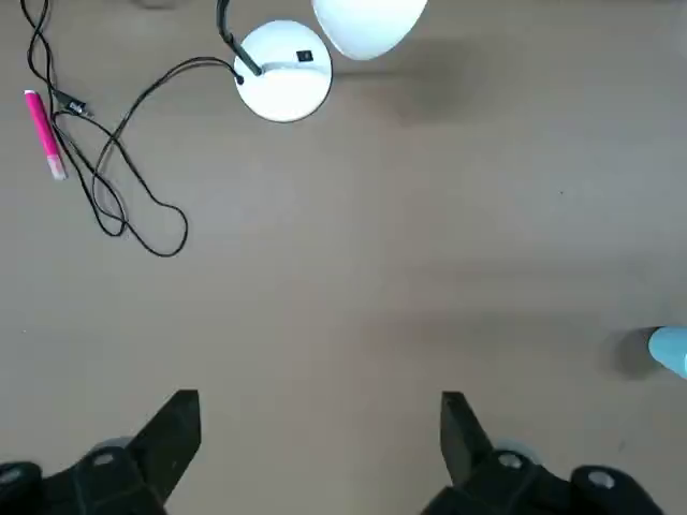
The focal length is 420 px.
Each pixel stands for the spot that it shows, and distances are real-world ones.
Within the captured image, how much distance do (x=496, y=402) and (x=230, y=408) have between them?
16.07 inches

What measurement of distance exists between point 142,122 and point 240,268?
0.262m

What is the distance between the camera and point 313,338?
631 mm

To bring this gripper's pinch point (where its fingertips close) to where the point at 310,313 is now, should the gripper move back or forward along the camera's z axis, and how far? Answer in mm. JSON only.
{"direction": "forward", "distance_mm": 473}

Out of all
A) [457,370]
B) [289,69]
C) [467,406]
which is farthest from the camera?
[457,370]

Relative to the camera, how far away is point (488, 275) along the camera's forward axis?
616 mm

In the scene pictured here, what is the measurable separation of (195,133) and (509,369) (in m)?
0.587

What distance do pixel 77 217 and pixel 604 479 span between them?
2.369ft

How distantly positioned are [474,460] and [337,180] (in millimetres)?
539

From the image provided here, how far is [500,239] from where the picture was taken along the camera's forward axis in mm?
612

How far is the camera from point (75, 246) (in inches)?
24.92

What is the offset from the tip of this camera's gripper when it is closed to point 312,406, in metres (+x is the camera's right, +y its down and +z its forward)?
(-0.042, 0.169, 0.483)

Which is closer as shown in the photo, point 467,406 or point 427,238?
point 467,406

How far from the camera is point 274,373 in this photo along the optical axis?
0.637m

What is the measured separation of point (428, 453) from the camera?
63.8 centimetres

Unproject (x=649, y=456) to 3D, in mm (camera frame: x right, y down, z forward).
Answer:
(463, 294, 628)

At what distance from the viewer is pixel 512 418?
630mm

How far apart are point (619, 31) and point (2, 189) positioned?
0.939 m

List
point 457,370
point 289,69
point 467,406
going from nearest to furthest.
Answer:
point 467,406
point 289,69
point 457,370

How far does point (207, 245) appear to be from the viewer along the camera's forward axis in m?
0.626

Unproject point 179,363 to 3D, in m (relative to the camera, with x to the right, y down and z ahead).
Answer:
(-0.256, 0.154, 0.641)

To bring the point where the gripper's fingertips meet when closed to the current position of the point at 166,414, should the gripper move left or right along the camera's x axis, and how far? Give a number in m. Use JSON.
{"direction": "left", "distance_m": 0.044}

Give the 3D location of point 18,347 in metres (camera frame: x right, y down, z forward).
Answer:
(-0.512, 0.131, 0.647)

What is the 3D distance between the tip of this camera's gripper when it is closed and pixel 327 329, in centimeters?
47.6

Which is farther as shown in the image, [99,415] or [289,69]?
[99,415]

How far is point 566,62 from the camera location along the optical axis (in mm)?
592

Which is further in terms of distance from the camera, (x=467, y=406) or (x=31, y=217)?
(x=31, y=217)
